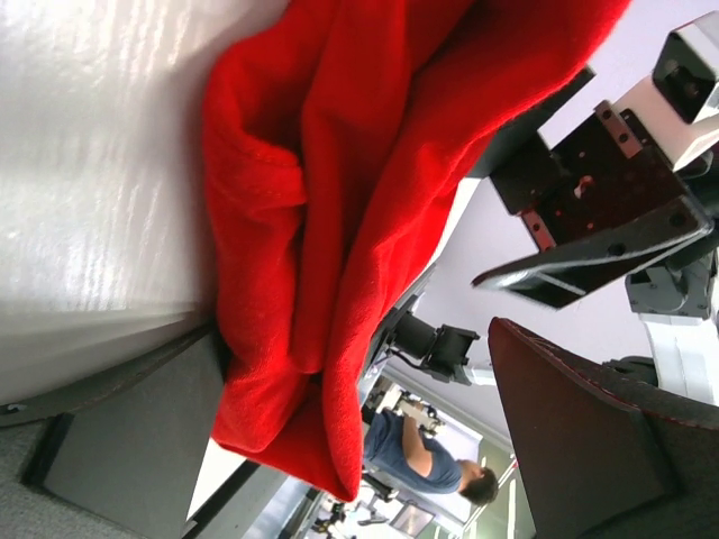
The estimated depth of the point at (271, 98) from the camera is 3.7 inches.
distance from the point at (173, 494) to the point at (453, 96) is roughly 4.5 inches
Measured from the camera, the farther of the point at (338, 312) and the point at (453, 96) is the point at (338, 312).
